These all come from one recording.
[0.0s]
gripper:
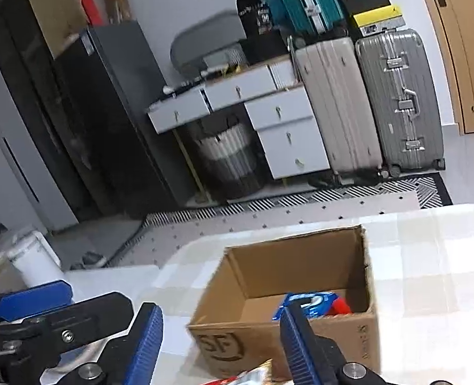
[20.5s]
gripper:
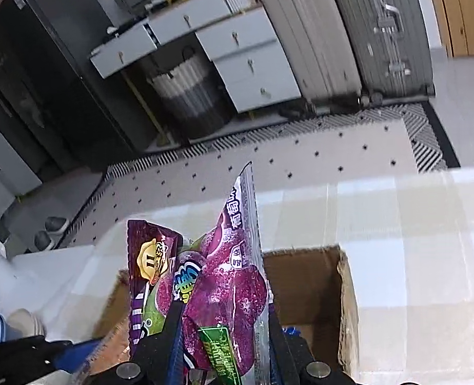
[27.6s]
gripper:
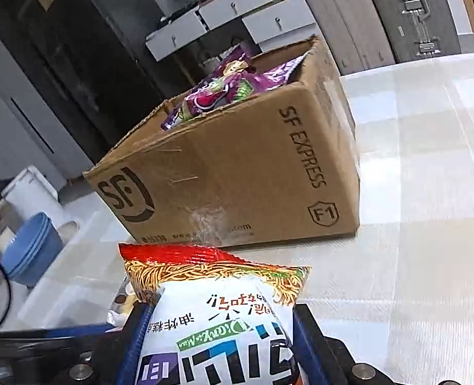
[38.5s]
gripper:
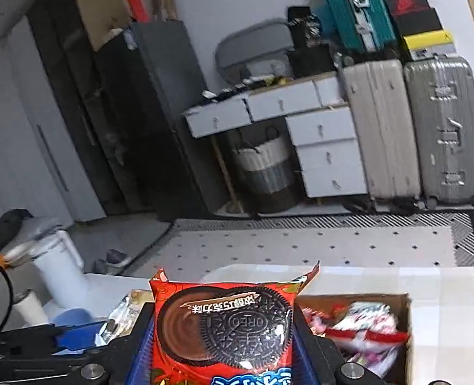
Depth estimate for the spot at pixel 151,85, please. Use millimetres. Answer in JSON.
{"result_mm": 2098}

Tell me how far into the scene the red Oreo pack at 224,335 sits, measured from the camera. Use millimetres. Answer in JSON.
{"result_mm": 96}

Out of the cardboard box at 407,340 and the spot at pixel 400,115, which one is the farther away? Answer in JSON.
{"result": "spot at pixel 400,115"}

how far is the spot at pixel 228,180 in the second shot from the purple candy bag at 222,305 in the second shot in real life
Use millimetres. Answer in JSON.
{"result_mm": 1354}

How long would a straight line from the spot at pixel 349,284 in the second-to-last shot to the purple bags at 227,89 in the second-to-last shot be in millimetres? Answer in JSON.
{"result_mm": 153}

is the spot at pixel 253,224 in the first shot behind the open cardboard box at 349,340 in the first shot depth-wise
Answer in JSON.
{"result": true}

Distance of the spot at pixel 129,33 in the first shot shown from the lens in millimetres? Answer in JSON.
{"result_mm": 2205}

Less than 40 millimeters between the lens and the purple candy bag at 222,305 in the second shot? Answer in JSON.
{"result": false}

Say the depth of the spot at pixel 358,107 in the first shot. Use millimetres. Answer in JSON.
{"result_mm": 1600}

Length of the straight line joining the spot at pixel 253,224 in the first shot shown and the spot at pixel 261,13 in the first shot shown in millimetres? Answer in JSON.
{"result_mm": 1226}

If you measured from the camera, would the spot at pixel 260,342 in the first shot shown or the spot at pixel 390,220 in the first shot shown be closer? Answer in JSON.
{"result": "spot at pixel 260,342 in the first shot shown"}

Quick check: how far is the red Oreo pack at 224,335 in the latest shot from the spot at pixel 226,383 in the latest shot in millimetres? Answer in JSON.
{"result_mm": 16}

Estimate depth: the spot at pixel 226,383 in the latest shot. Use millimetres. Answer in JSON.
{"result_mm": 89}

